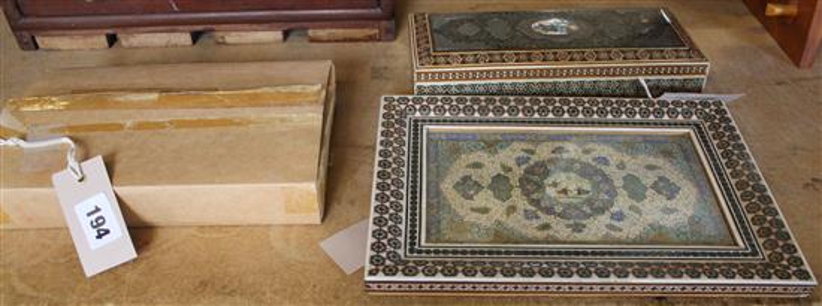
Query: Along its longest axis, how long is the khatam inlaid wooden box at (556, 52)?
Result: about 0.222 m
Query: What does the small white label card at (94, 218) measure across?
Result: about 0.035 m
Query: Camera distance of the small white label card at (94, 218)?
Result: about 0.680 m
